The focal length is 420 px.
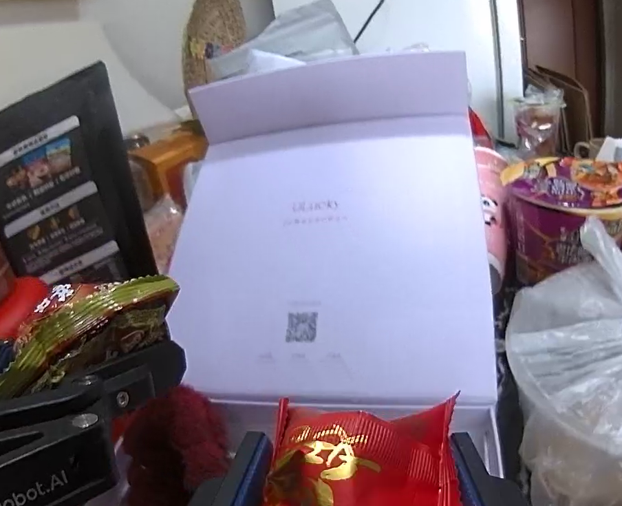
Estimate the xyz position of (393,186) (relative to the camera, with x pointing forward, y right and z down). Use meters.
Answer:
(0.289, 0.056, -0.047)

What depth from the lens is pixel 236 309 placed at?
273 mm

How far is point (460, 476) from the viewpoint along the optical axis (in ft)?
0.278

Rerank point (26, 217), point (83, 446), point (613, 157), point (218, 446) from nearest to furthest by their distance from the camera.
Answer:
point (83, 446) < point (218, 446) < point (26, 217) < point (613, 157)

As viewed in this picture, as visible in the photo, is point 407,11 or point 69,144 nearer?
point 69,144

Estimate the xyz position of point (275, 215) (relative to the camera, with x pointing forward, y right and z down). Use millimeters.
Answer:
(305, -26, -27)

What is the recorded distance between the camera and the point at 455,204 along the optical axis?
0.876 ft

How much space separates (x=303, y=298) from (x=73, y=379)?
0.536 feet

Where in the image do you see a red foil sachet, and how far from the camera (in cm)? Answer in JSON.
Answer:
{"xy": [364, 482], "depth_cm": 8.3}

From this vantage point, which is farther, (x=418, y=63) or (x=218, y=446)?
(x=418, y=63)

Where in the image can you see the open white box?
(489, 445)

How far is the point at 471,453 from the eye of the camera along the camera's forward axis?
0.090m

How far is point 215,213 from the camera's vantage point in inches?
12.79

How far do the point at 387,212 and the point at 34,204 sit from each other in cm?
26.6

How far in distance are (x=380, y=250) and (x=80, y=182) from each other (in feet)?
0.742

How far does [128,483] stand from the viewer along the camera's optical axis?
0.208 meters

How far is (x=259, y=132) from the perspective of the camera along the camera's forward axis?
0.360 metres

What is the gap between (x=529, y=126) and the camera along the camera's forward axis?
1.931ft

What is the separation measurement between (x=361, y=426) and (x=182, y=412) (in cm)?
14.8
